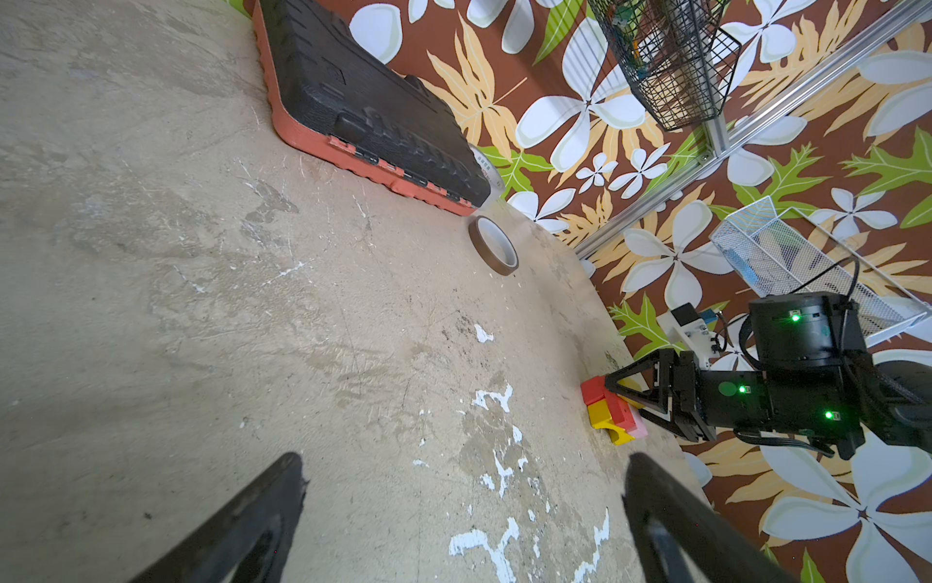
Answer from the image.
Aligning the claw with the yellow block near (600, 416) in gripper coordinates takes 179 mm right and 239 mm down.
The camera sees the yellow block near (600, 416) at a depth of 421 mm.
